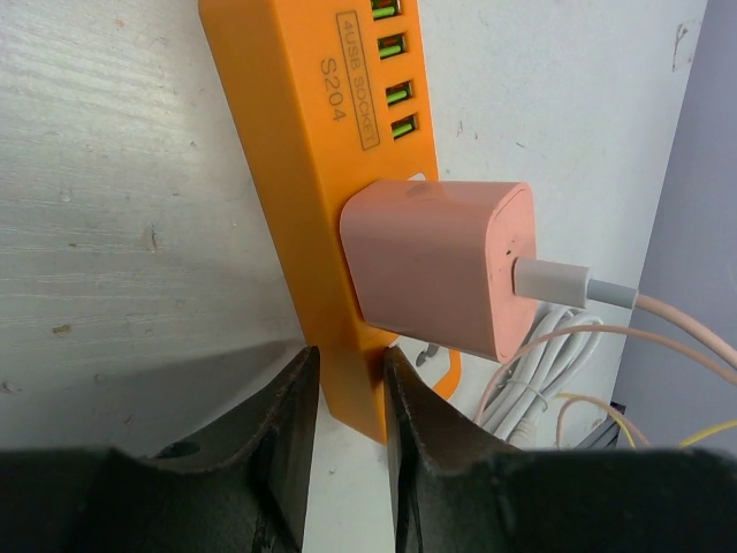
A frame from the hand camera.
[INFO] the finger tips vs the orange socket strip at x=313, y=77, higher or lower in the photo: lower
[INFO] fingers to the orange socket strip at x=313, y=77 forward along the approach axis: 26 mm
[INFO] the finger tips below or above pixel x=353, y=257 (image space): below
